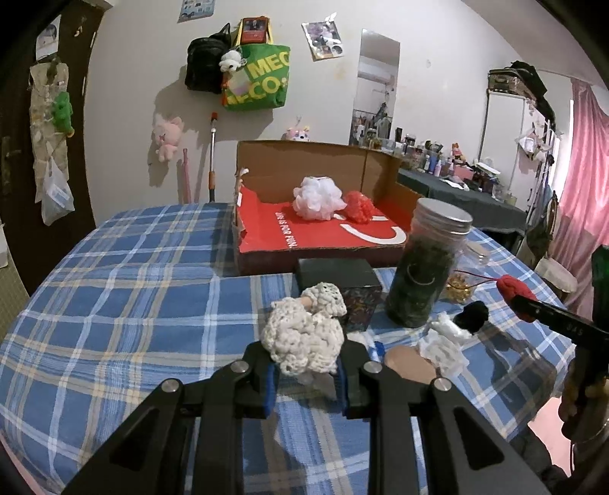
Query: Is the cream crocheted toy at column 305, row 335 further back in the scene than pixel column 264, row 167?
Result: Nope.
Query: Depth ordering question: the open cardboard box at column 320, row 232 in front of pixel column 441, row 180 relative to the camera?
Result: Yep.
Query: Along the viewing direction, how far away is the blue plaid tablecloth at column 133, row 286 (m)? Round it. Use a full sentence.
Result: From the viewpoint of this photo, the blue plaid tablecloth at column 133, row 286 is 0.23 meters away.
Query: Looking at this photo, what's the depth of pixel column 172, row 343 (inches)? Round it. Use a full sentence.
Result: The distance from the camera to pixel column 172, row 343 is 7 inches.
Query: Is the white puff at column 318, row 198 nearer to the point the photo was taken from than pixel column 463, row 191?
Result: Yep.
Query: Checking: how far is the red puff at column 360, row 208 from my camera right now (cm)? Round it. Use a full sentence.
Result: In this image, the depth of the red puff at column 360, row 208 is roughly 43 centimeters.
